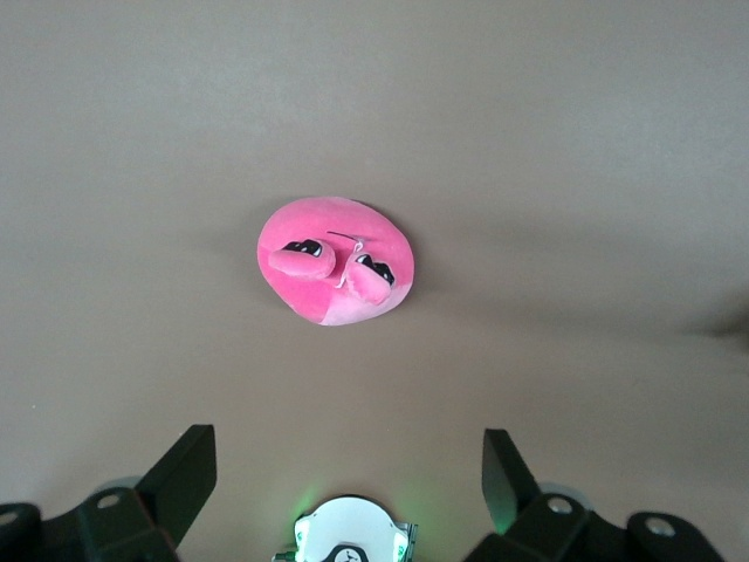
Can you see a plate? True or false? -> false
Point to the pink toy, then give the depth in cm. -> 336,260, 46.1 centimeters
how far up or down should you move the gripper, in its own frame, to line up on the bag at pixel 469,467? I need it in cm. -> This photo doesn't show any bag.
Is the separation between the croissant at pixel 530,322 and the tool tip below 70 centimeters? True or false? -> I can't tell, because I don't see any croissant.
